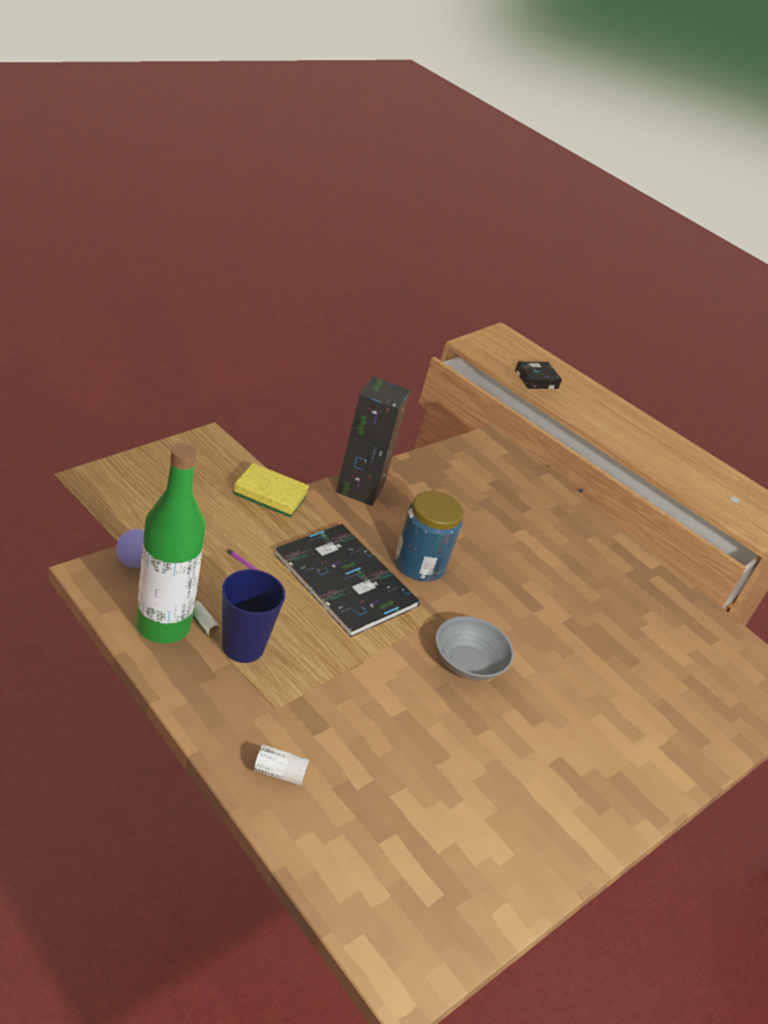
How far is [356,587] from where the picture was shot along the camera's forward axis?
4.990ft

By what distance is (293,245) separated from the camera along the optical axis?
4.362 metres

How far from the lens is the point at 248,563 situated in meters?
1.517

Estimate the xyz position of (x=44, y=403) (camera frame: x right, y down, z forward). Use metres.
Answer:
(-1.054, -0.337, 3.129)

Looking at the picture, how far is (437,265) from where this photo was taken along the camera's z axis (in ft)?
14.854

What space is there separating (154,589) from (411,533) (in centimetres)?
41.4

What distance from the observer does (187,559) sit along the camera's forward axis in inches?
50.52

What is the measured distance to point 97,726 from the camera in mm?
2268

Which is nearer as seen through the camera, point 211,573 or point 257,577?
point 257,577

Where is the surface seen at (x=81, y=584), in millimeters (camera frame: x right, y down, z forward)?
(-427, 102, 1423)

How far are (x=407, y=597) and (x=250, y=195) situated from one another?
3578mm

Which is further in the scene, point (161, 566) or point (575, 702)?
point (575, 702)

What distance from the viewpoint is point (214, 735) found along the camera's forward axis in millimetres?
1276

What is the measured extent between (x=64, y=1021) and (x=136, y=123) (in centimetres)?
436.3

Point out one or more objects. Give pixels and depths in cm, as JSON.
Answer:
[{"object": "ball", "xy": [131, 548], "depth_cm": 143.0}, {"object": "box", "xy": [372, 440], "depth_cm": 162.6}]

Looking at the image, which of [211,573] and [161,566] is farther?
[211,573]

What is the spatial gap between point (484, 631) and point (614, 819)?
325mm

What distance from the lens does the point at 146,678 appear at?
132.1 cm
